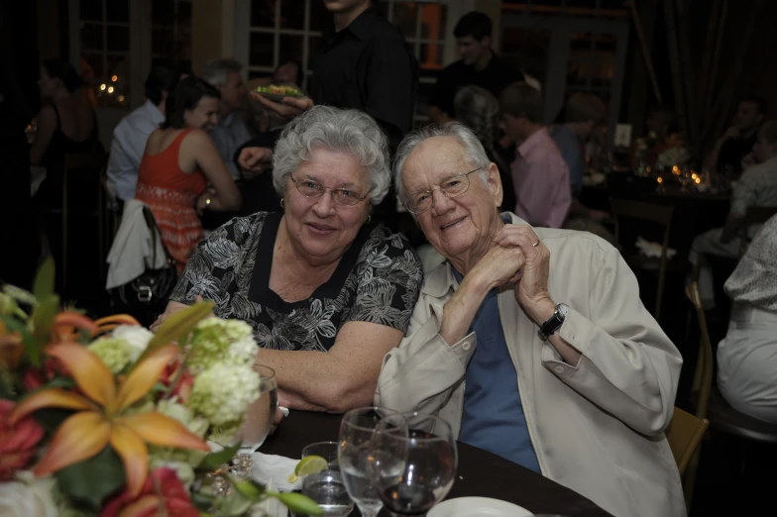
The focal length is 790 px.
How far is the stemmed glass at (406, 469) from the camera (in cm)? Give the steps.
Edge pixels: (413, 412), (413, 515)
Real size ~ 12.9 cm
Size in pixels = 515 - 412 = 103 px
Distance = focal length * real size / size in pixels = 790 * 12.9 / 103 = 98.9 cm
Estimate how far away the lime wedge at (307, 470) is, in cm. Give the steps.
Edge pixels: (287, 479), (327, 463)
Real size ~ 6.9 cm
Size in pixels = sqrt((327 - 287)**2 + (479 - 463)**2) = 43 px
Distance = focal length * real size / size in pixels = 790 * 6.9 / 43 = 126.8 cm
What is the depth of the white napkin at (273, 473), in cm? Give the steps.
Edge pixels: (251, 470), (302, 479)
Real size ~ 8.8 cm
Size in pixels = sqrt((302 - 251)**2 + (479 - 470)**2) = 52 px
Distance = focal length * real size / size in pixels = 790 * 8.8 / 52 = 133.7 cm
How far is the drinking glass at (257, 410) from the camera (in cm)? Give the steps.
Edge pixels: (269, 367), (251, 453)
Real size ~ 13.2 cm
Size in pixels = sqrt((269 - 251)**2 + (453 - 367)**2) = 88 px
Distance = focal length * real size / size in pixels = 790 * 13.2 / 88 = 118.5 cm
